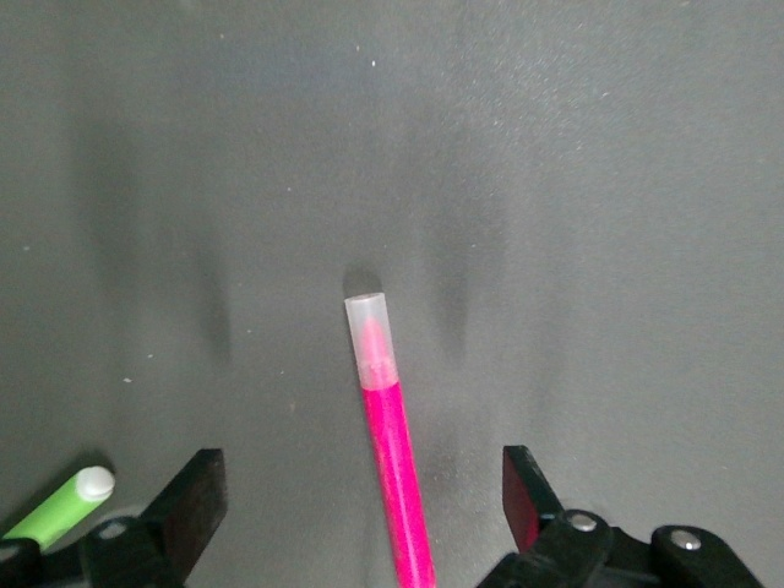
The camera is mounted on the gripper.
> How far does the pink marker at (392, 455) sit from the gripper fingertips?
0.025 m
